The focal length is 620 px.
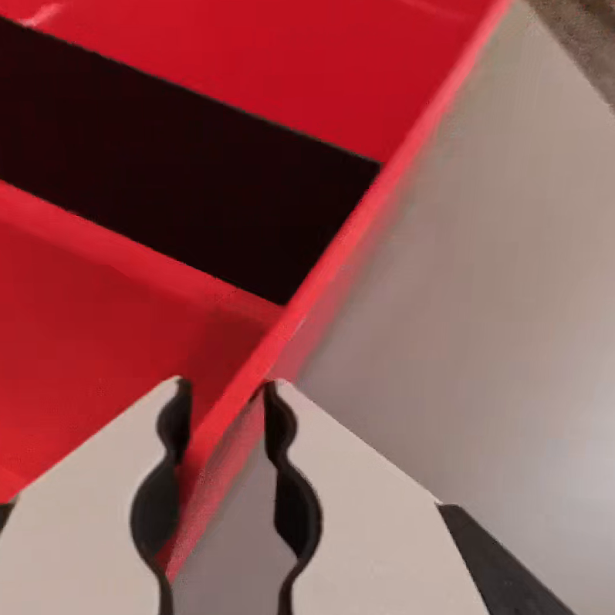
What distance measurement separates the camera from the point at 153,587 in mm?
73

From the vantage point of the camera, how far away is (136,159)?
24.5cm

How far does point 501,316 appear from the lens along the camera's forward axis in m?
0.304

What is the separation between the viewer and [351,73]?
1.101 ft

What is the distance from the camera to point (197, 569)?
18.7cm

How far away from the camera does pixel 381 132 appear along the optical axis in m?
0.343

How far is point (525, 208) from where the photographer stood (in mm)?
369

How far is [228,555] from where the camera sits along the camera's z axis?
7.61 inches

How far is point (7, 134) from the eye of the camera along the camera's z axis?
0.265 m
